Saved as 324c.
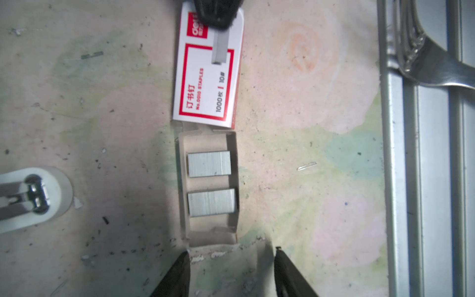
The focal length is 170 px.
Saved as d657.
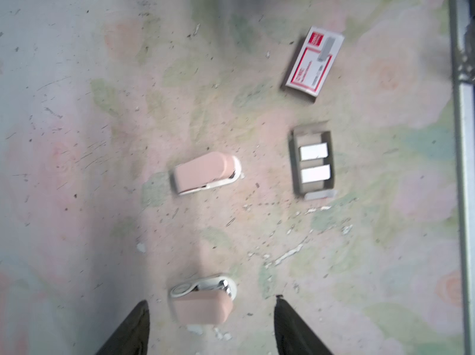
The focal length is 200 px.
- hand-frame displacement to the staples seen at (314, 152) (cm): 10 right, 4 up and 12 forward
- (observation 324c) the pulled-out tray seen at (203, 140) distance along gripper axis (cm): 3
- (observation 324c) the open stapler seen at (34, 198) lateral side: left
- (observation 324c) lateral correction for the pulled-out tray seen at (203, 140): left
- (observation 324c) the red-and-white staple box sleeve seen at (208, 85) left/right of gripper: left
